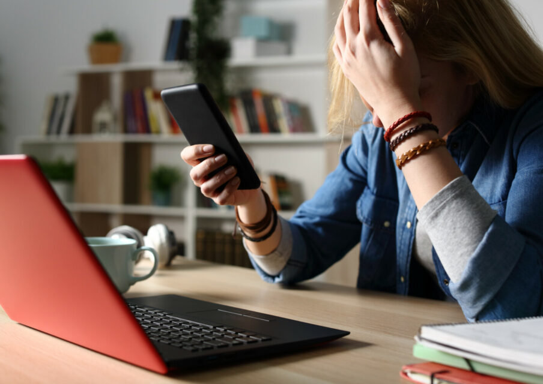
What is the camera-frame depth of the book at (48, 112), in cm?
384.8
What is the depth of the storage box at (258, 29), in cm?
319.1
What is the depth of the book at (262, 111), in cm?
318.6
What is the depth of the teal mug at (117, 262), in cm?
88.3
